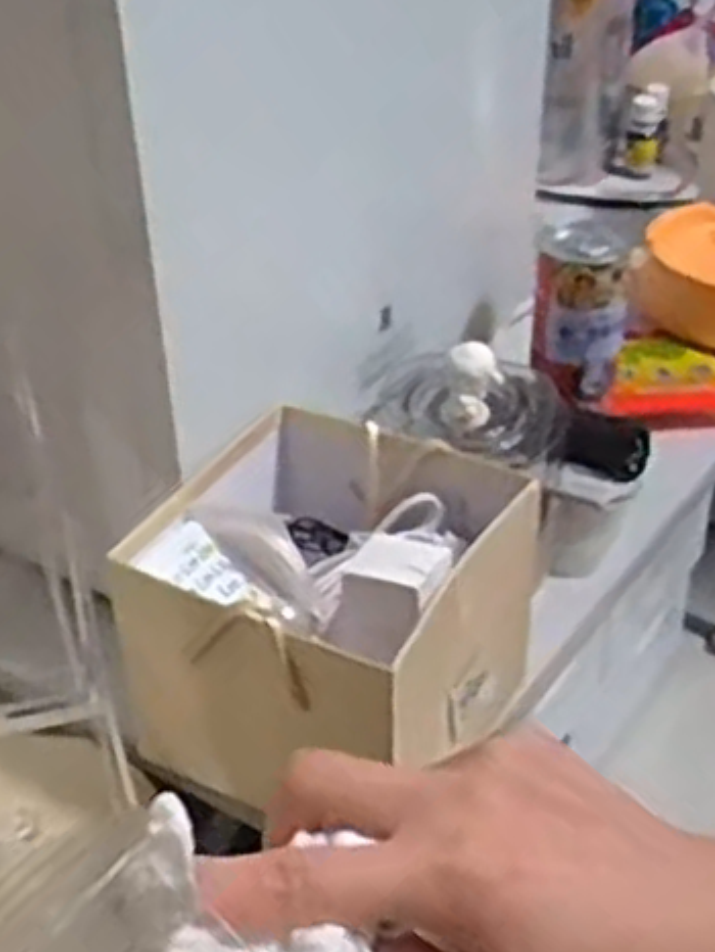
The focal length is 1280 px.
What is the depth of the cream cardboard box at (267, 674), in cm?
57.0
